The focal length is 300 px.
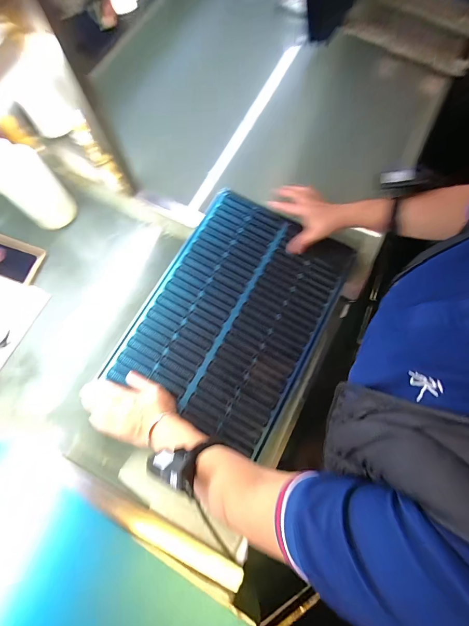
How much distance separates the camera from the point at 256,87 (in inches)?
52.68

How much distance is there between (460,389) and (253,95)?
158.3 cm

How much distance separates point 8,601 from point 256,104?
1.429m

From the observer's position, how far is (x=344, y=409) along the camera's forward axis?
0.290 m

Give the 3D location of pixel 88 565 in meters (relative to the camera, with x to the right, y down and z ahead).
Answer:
(-0.306, 0.531, 0.621)

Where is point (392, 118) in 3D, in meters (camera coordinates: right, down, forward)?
(0.499, -0.614, 0.930)

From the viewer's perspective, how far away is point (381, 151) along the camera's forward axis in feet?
3.309

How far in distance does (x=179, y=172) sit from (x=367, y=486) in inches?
57.73

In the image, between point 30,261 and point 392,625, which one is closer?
point 392,625

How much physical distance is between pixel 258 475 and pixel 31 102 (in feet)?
2.465

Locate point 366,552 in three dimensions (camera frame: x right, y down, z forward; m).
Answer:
(0.082, 0.150, 0.185)

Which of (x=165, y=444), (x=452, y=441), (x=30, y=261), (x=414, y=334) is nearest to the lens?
(x=452, y=441)

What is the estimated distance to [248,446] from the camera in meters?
0.490

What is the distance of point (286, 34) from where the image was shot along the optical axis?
107.9 centimetres

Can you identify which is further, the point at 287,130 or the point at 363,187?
the point at 363,187

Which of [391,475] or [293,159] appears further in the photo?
[293,159]

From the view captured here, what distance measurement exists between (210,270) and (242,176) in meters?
0.619

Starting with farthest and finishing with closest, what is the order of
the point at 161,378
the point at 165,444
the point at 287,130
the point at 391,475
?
the point at 287,130 → the point at 161,378 → the point at 165,444 → the point at 391,475

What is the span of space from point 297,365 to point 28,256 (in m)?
0.562

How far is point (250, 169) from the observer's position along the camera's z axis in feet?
3.423

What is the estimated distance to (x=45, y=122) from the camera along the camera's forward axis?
0.626 m

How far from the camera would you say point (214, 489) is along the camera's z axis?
0.329 metres

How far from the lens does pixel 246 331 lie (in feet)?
1.778
